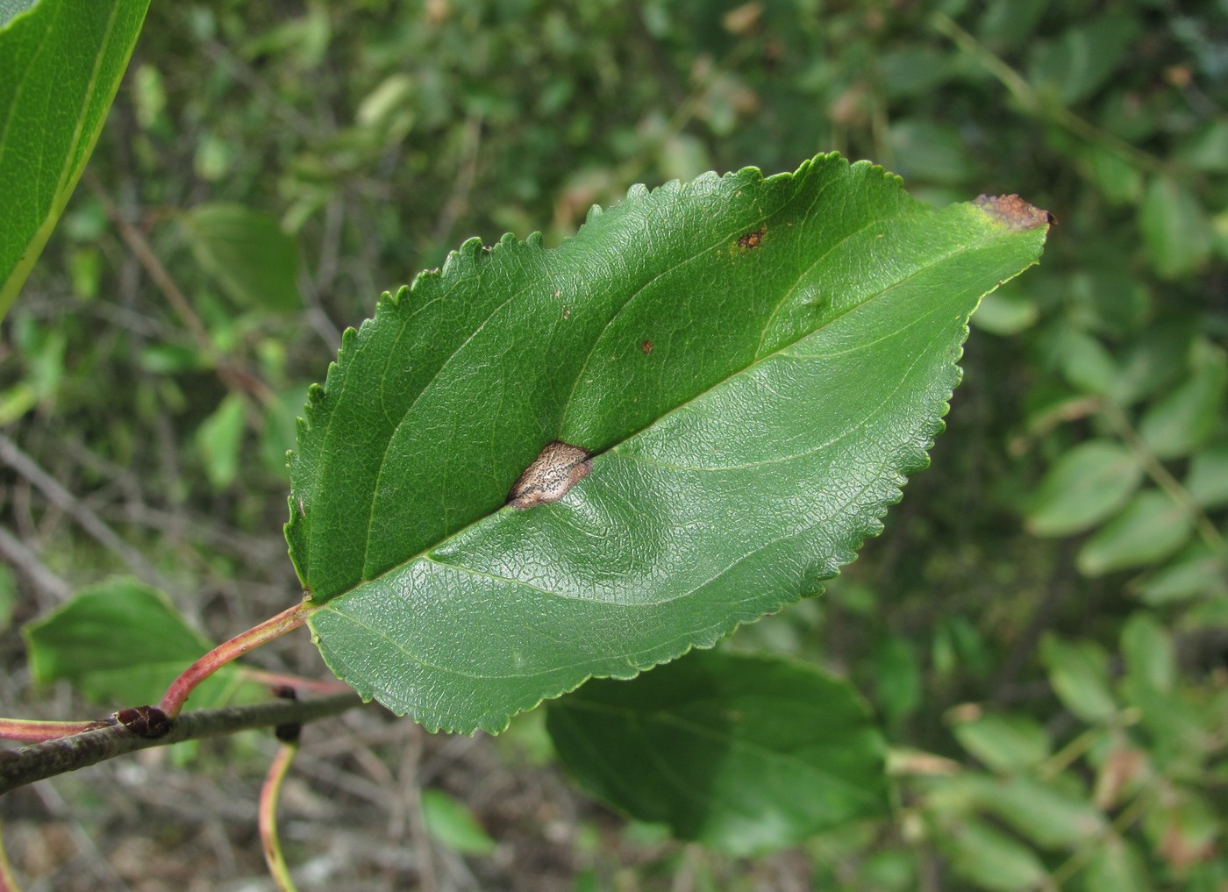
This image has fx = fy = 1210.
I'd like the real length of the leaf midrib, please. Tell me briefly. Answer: It's 6.4 centimetres long.
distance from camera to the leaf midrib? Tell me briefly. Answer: 10.5 centimetres from the camera.
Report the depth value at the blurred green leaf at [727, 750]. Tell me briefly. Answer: It's about 14.9 centimetres away.
